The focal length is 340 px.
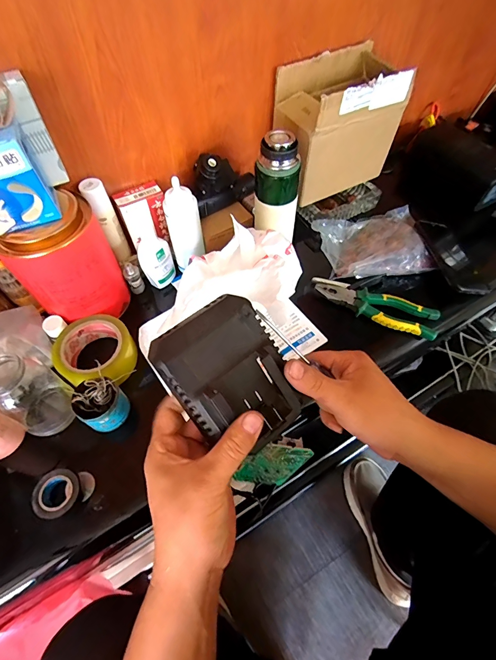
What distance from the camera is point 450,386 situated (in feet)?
2.726

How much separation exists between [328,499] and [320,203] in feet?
2.092

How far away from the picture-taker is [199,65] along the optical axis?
0.469 metres

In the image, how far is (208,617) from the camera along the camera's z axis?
0.240 m

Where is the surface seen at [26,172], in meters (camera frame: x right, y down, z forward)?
(-0.232, -0.165, 0.356)

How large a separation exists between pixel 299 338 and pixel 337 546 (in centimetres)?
49.6

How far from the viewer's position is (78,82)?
413 millimetres

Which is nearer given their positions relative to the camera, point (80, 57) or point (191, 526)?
point (191, 526)

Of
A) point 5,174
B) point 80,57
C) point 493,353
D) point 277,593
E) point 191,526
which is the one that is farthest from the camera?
point 493,353

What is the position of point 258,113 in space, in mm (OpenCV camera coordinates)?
(18, -360, 566)

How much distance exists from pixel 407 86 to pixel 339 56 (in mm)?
119

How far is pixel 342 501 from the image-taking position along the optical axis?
2.489ft

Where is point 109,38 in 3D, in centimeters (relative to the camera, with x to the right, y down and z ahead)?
(-16.3, -34.2, 39.9)

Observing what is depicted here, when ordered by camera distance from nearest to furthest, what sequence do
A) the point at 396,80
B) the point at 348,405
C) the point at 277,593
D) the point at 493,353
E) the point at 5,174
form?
the point at 348,405
the point at 5,174
the point at 396,80
the point at 277,593
the point at 493,353

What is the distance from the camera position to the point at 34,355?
0.472 metres

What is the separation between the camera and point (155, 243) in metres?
0.526

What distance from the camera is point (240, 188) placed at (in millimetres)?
591

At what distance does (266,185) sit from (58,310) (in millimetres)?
345

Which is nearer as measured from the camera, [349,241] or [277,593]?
[349,241]

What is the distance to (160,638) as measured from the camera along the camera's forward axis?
8.73 inches

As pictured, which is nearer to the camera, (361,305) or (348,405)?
(348,405)

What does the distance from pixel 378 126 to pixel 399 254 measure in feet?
0.721

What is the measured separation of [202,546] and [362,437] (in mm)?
148
